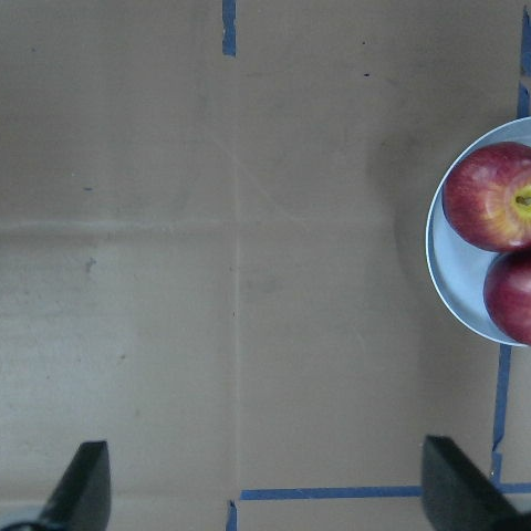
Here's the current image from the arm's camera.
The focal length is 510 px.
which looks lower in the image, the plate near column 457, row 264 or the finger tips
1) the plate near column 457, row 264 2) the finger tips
2
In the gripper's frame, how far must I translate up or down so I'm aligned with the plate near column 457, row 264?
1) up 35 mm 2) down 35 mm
1
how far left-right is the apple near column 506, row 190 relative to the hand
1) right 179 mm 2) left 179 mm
1
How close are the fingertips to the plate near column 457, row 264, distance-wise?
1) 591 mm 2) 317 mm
2
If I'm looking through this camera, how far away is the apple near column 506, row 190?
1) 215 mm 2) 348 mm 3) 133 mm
2
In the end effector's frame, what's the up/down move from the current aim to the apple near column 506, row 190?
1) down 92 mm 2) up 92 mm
2
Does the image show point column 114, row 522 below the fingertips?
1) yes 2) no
1
